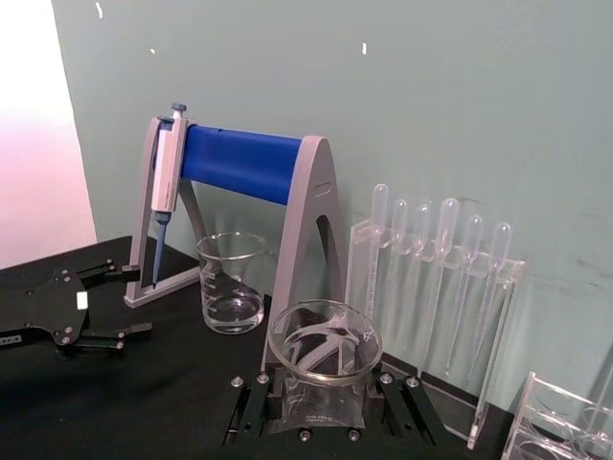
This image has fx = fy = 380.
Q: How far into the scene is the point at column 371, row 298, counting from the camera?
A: 41.6 centimetres.
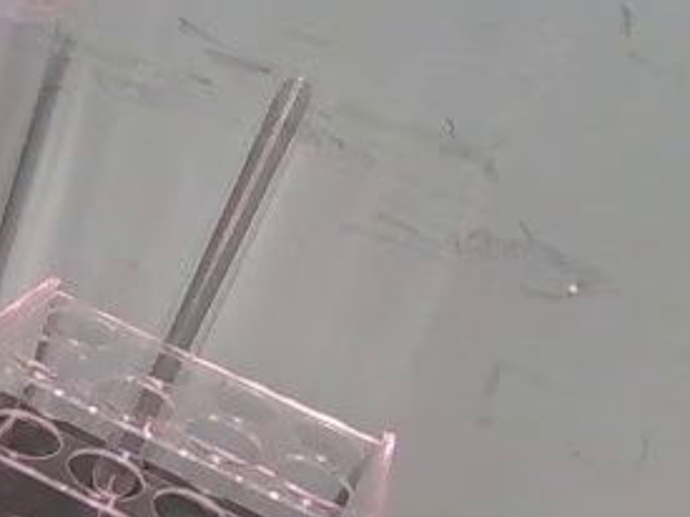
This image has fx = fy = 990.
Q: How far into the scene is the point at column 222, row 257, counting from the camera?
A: 40.4 centimetres.
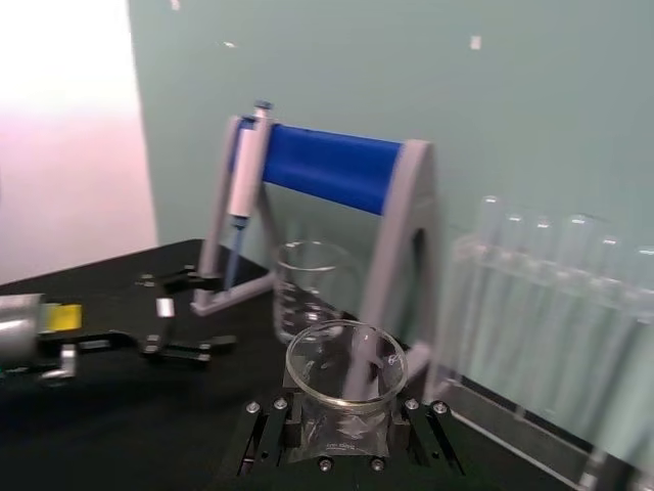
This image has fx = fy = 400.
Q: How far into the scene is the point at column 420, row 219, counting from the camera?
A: 37.4 centimetres.
